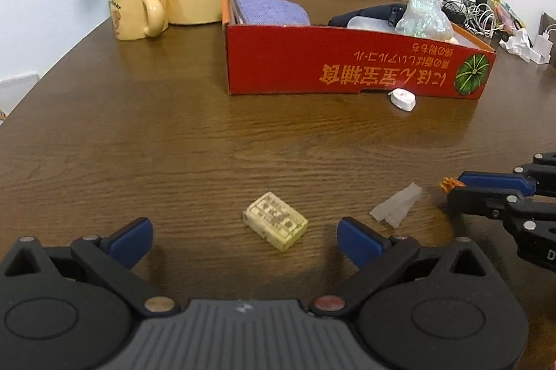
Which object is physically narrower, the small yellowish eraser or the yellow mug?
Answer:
small yellowish eraser
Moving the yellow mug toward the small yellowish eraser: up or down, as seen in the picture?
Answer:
down
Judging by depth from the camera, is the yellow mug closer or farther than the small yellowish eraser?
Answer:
farther
